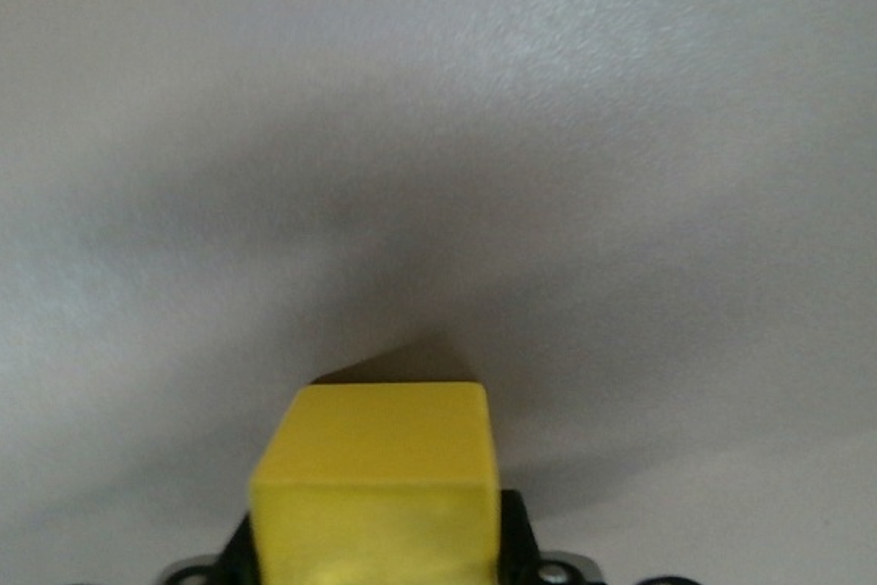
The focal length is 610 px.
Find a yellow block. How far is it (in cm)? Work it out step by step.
Location: (374, 488)
Endpoints: (253, 528), (497, 528)
Span in pixels = 497 - 253 = 244 px
Real span ≈ 4.8 cm
Depth = focal length · real span / span in pixels = 610 · 4.8 / 244 = 12.0 cm
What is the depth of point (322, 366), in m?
0.164
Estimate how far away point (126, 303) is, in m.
0.162
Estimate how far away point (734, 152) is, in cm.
14.4
